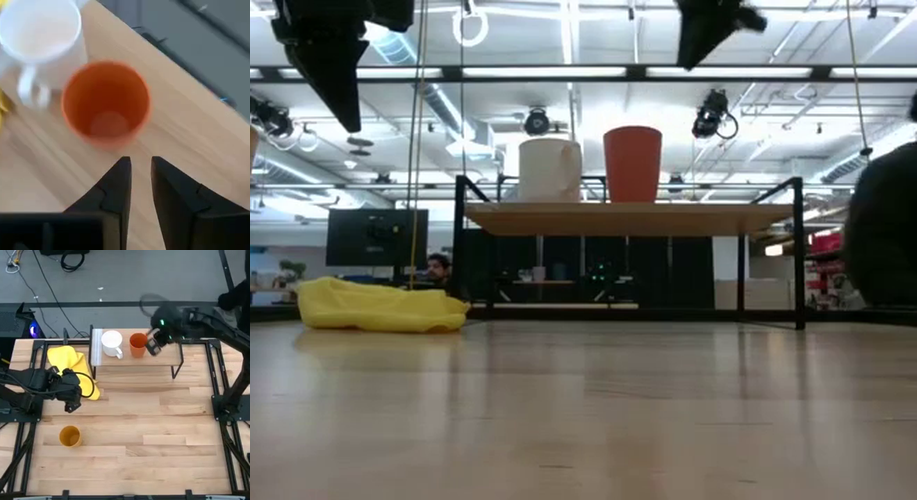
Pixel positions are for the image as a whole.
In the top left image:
What is the true 3D distance from the spot at (178, 95) to the spot at (78, 121)? Measure in metres. Format: JSON
Answer:
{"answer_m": 0.143}
Judge whether the spot at (178, 95) lies more than 0.2 m away from the camera. Format: JSON
Answer:
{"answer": true}
Which is farther out, the spot at (206, 57) or the spot at (178, 163)? Format: JSON
Answer:
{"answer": "spot at (206, 57)"}
Say the depth of the spot at (78, 121). Measure in metres. Format: JSON
Answer:
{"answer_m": 0.247}
How much distance lies between the spot at (96, 178) and the spot at (206, 57), point to point? Measure in metres. Format: JSON
Answer:
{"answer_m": 1.238}
does the spot at (183, 128) exceed 0.16 m in distance from the camera
Format: JSON
Answer:
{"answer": true}
Estimate the real-world distance between the spot at (178, 163) and the spot at (183, 128). Measure in metres. Format: JSON
Answer:
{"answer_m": 0.047}
